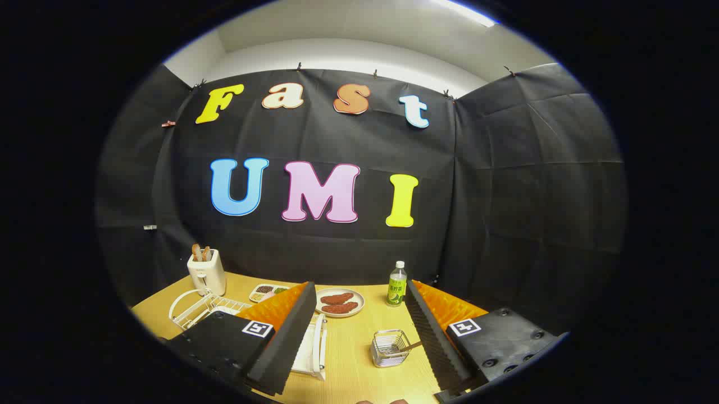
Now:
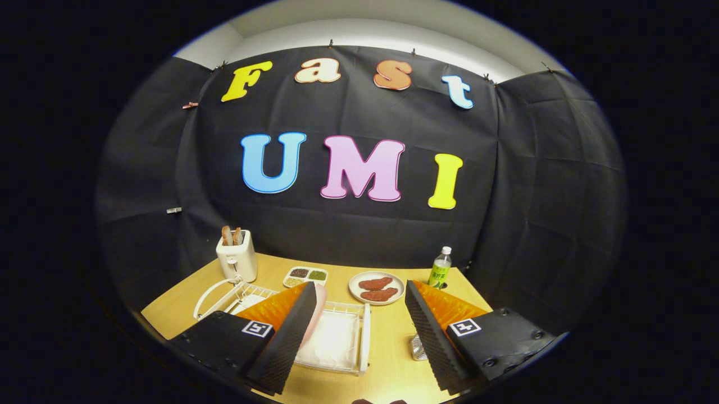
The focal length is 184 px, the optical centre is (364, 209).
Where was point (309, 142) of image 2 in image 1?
[272, 167]
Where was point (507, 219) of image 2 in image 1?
[468, 231]
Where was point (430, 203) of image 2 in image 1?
[387, 222]
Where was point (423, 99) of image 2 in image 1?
[380, 121]
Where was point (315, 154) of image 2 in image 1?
[277, 178]
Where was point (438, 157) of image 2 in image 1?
[393, 178]
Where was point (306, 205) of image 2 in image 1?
[269, 227]
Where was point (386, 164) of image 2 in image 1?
[342, 187]
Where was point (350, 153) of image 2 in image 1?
[309, 178]
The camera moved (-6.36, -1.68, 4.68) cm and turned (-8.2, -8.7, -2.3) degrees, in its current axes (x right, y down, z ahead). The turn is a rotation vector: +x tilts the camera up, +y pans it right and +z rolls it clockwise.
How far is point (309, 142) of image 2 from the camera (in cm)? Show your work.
Match in image 1: (272, 167)
Lens distortion: too large to triangulate
Estimated depth ≈ 71.6 cm
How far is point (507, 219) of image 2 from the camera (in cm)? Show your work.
Match in image 1: (468, 231)
Lens distortion: too large to triangulate
Estimated depth ≈ 77.6 cm
